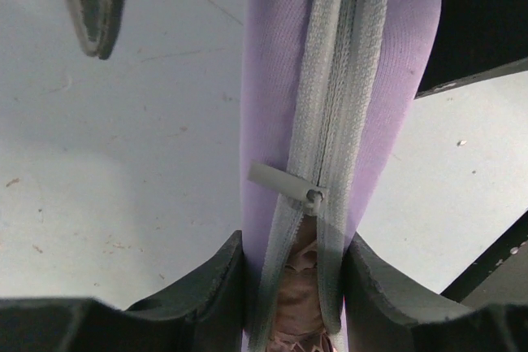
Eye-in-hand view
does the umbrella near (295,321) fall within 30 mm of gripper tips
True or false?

false

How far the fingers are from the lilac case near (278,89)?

approx. 8.0 cm

